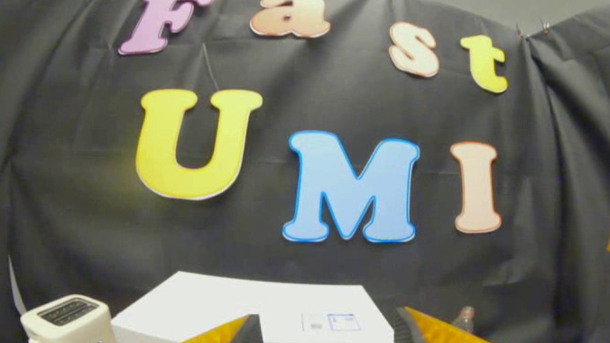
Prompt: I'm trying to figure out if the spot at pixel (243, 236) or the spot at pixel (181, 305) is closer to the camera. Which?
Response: The nearer one is the spot at pixel (181, 305).

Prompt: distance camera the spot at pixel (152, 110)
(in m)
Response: Maybe 0.701 m.

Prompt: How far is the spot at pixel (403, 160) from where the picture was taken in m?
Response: Roughly 0.747 m.

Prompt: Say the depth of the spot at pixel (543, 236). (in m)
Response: Its depth is about 0.665 m.

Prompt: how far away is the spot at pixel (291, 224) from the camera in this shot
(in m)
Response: 0.686 m from the camera.

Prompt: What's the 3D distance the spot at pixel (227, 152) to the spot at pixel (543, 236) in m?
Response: 0.995 m

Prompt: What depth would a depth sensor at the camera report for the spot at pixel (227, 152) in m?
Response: Estimated at 0.702 m.

